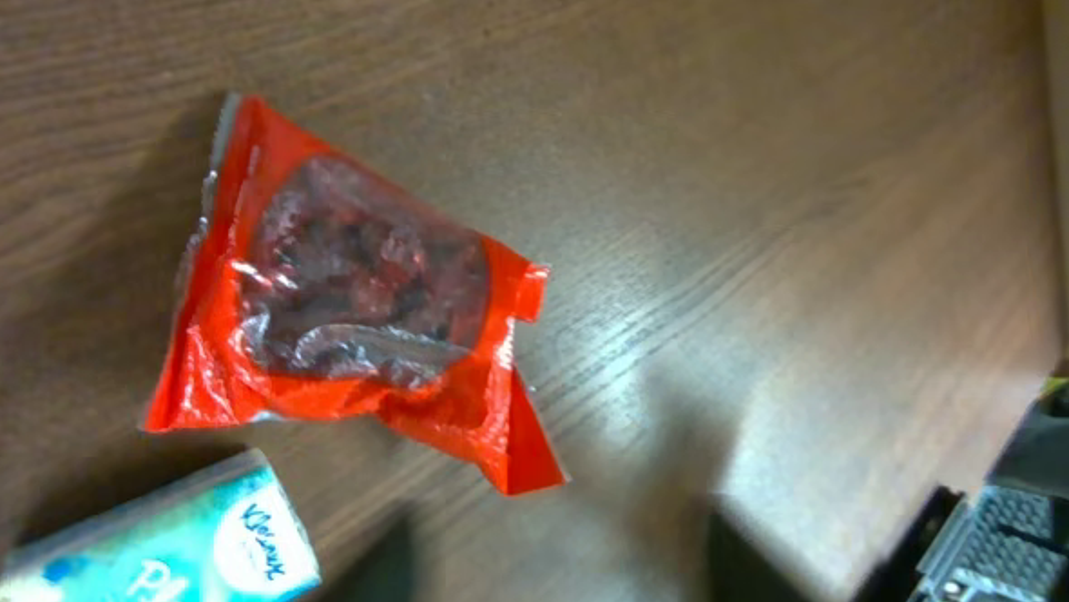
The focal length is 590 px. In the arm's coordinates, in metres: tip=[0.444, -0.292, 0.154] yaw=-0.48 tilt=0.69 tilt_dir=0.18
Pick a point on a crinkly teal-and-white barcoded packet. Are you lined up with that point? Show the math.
Crinkly teal-and-white barcoded packet: pixel (182, 564)
Going straight down, the gripper lands at: (358, 399)
Gap right in the picture ≈ -0.053 m
Gap up in the picture ≈ -0.048 m
Picture right, in the arm's axes = (cos(yaw), sin(yaw)) = (cos(-0.48), sin(-0.48)) = (0.887, -0.462)
Picture up, in the arm's axes = (-sin(yaw), cos(yaw)) = (0.462, 0.887)
Move = gap right × picture right + gap up × picture up = -0.053 × (0.887, -0.462) + (-0.048) × (0.462, 0.887) = (-0.069, -0.018) m
Target = tip + move = (0.444, -0.292) + (-0.069, -0.018) = (0.375, -0.310) m
Length of the move = √((-0.069)² + (-0.018)²) = 0.071 m
Lined up (within 0.02 m)? 0.071 ≥ 0.02, so no
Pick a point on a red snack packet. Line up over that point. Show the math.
Red snack packet: pixel (354, 303)
Going straight down, the gripper lands at: (358, 399)
Gap right in the picture ≈ -0.001 m
Gap up in the picture ≈ 0.033 m
Picture right, in the arm's axes = (cos(yaw), sin(yaw)) = (cos(-0.48), sin(-0.48)) = (0.887, -0.462)
Picture up, in the arm's axes = (-sin(yaw), cos(yaw)) = (0.462, 0.887)
Move = gap right × picture right + gap up × picture up = -0.001 × (0.887, -0.462) + 0.033 × (0.462, 0.887) = (0.014, 0.030) m
Target = tip + move = (0.444, -0.292) + (0.014, 0.030) = (0.458, -0.262) m
Length of the move = √(0.014² + 0.030²) = 0.033 m
Lined up before moving (within 0.02 m)? 0.033 ≥ 0.02, so no
